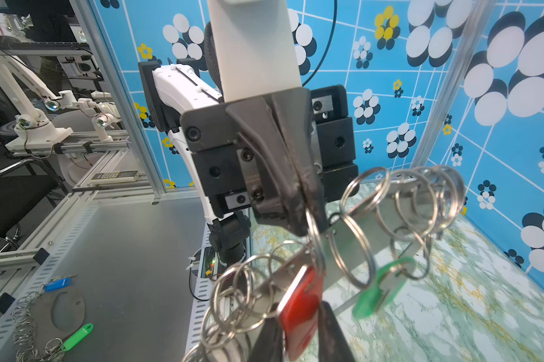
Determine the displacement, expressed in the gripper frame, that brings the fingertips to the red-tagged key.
Right by 0.0 cm / up by 1.2 cm / back by 0.6 cm
